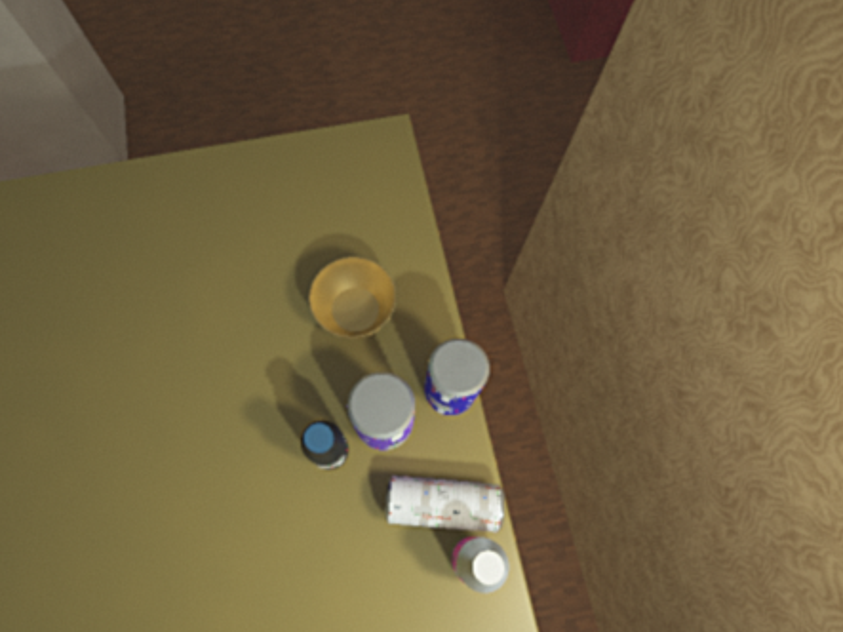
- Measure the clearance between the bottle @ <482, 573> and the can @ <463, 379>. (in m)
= 0.15
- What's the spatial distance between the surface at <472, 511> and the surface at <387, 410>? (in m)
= 0.15
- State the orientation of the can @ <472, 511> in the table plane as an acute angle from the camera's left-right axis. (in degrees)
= 4
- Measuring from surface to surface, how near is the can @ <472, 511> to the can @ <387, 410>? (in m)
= 0.03
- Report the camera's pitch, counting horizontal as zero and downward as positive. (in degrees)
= 70
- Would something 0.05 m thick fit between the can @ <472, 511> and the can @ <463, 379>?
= yes
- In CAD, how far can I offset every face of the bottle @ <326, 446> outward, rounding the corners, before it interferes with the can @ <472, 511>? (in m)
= 0.06
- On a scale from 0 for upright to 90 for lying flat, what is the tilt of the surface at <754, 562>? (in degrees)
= 0
